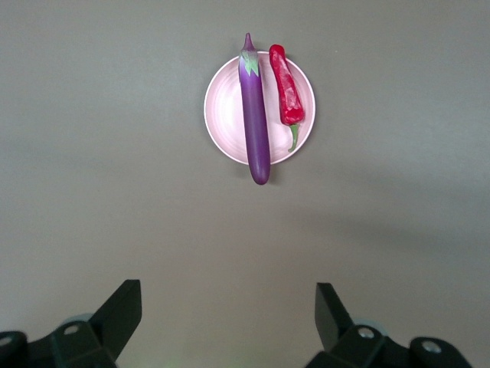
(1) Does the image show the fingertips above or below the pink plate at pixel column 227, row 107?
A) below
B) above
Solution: A
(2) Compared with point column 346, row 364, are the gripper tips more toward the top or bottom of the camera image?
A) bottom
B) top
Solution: B
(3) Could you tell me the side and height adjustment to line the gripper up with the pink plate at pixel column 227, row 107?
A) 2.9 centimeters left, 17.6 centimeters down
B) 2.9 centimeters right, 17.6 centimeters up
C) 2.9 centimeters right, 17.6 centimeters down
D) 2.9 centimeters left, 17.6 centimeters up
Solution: D
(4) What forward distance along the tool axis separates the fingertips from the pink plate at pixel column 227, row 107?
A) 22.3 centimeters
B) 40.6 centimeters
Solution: B
